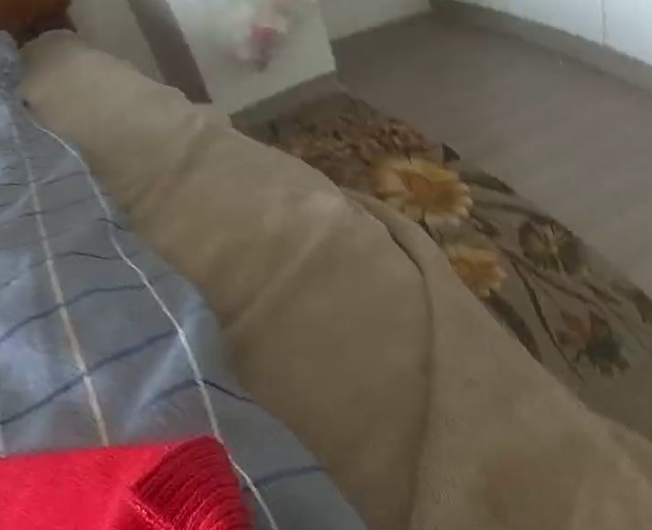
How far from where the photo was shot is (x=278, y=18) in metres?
1.420

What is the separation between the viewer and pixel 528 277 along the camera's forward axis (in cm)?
100.0

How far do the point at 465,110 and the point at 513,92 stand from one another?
0.199 metres

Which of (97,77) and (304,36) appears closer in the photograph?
(97,77)

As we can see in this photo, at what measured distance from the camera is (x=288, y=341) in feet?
0.911

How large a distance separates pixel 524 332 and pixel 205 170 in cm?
65.0

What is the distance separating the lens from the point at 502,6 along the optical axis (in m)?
1.867

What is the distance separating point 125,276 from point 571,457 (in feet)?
0.789

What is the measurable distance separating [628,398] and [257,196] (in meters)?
0.691

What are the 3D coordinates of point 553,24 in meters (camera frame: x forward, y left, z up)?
(1.707, -0.801, 0.872)

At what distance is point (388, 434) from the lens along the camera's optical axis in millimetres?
228

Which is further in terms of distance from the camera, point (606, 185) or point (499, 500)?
point (606, 185)

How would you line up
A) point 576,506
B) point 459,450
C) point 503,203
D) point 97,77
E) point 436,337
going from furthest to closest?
point 503,203 → point 97,77 → point 436,337 → point 459,450 → point 576,506

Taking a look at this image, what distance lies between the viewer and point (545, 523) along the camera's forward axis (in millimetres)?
190

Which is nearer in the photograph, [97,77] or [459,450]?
[459,450]

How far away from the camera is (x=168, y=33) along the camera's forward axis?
58.09 inches

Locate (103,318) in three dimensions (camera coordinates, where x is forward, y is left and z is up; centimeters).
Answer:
(26.4, 11.0, -2.4)

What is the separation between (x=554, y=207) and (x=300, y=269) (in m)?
0.982

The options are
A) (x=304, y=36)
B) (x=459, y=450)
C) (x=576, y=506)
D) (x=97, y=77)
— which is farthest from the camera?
(x=304, y=36)

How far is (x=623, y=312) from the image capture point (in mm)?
909

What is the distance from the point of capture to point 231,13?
4.421 ft

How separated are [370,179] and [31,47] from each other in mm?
923

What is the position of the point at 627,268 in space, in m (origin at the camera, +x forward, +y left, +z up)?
(0.990, -0.589, 0.031)
